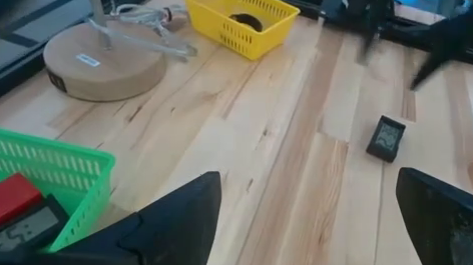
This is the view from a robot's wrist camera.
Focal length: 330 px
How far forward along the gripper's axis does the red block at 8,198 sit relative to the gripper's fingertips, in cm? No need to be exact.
14 centimeters
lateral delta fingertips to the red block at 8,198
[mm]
Left: 246 millimeters
